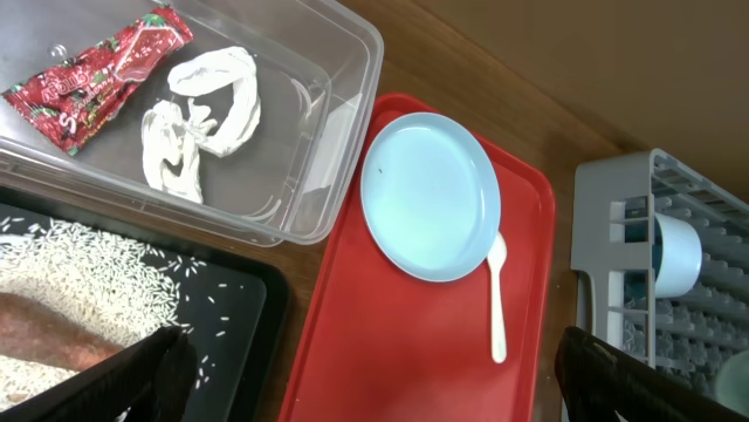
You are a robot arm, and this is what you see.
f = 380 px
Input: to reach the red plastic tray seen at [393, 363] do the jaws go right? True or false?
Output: True.
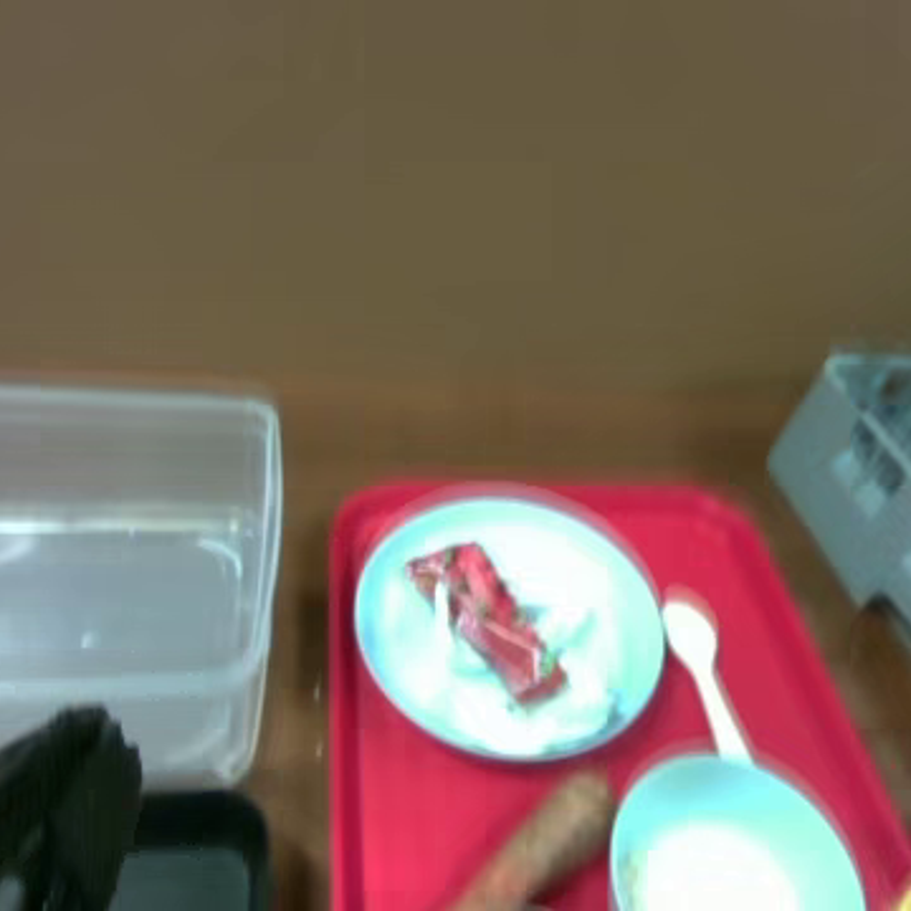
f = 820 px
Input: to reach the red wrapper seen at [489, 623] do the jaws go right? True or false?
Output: False.
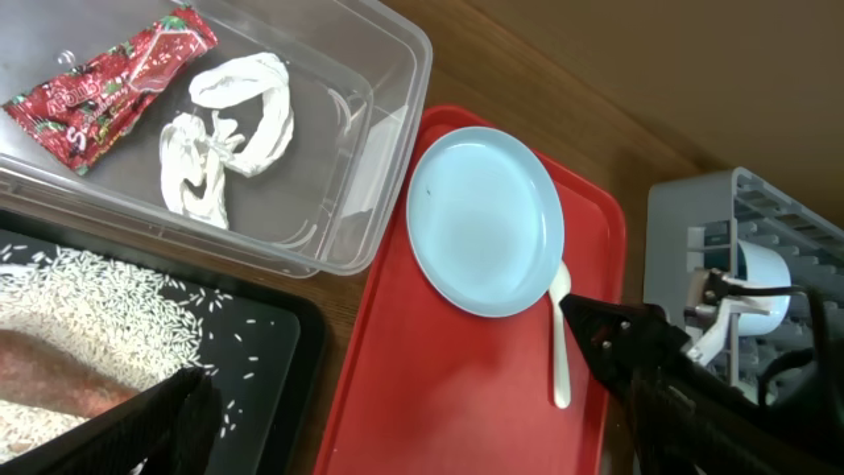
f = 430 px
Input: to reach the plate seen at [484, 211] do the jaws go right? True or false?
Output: True.
